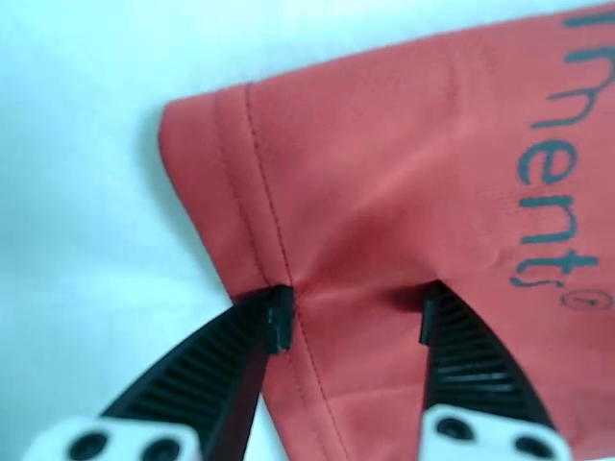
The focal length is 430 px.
Between the red shirt located at x=385, y=193 and the point at x=361, y=351, which is nearer the lens? red shirt located at x=385, y=193
Need the closer of the point at x=498, y=36 and the point at x=51, y=178 to the camera. point at x=498, y=36
What's the 3D distance the point at x=300, y=179 to the red shirt located at x=385, y=193? In mm, please. No need to be exact. 23
